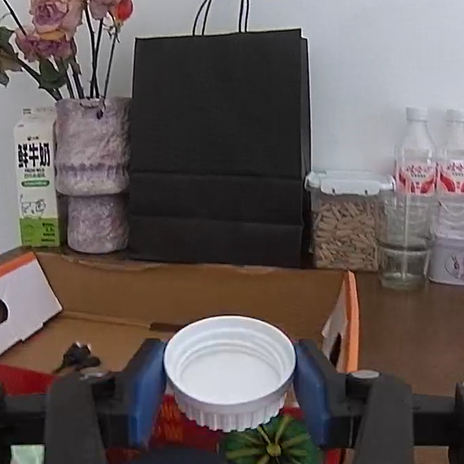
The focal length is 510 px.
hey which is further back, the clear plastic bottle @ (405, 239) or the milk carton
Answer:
the milk carton
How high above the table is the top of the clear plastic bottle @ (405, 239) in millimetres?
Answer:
approx. 196 millimetres
